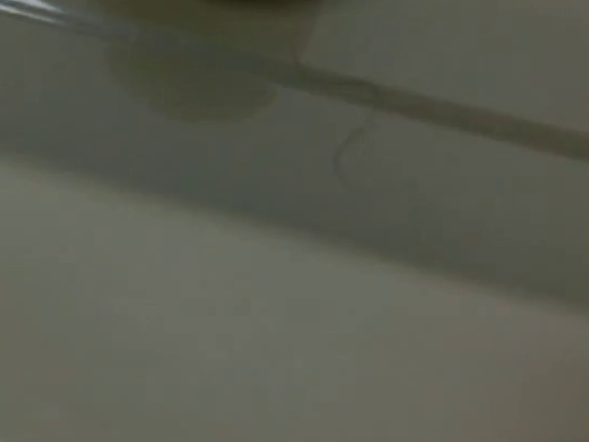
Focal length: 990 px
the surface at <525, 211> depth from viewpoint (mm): 140
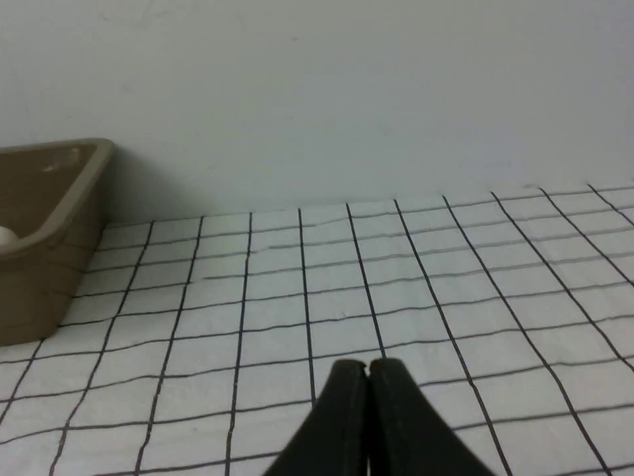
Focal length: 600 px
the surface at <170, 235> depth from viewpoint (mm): 584
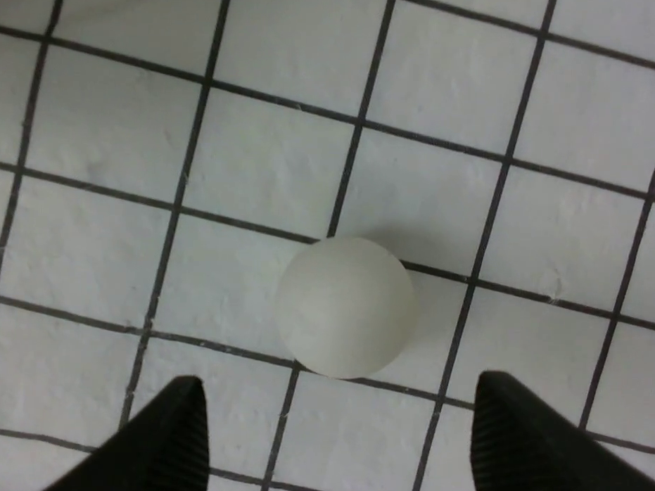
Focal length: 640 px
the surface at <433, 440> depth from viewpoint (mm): 206
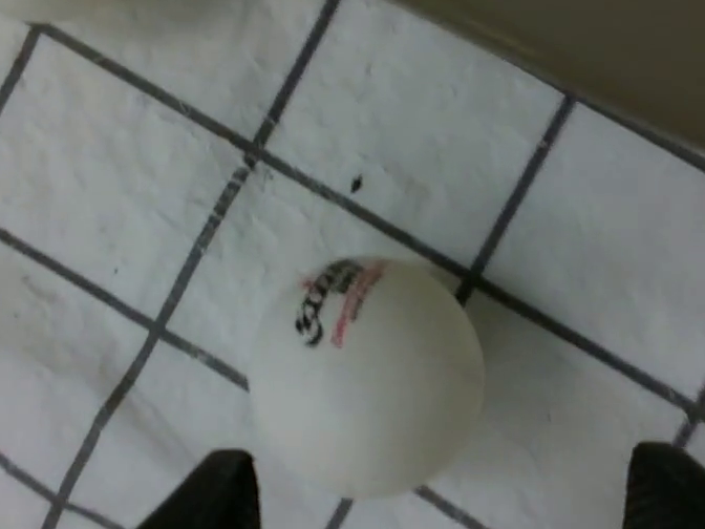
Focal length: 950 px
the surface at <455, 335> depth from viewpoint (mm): 157
